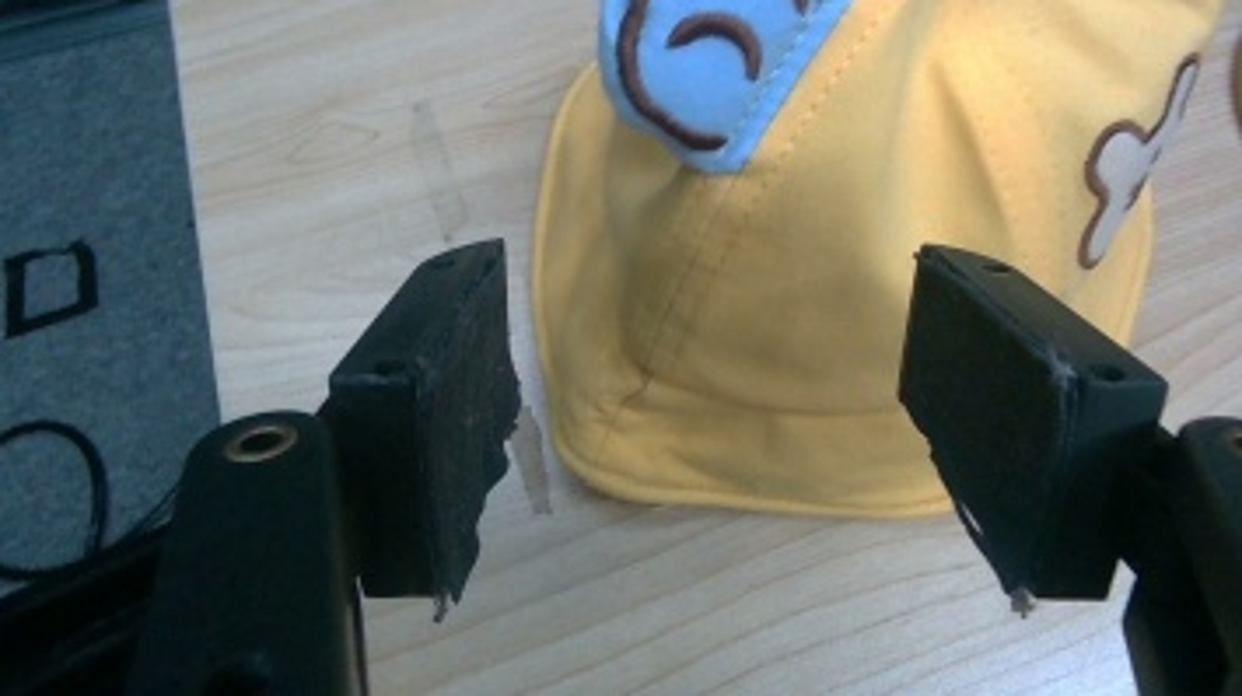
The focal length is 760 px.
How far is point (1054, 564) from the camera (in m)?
0.08
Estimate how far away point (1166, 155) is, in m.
0.26
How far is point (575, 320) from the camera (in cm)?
20.3
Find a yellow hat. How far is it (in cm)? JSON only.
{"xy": [890, 78], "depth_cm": 13.7}
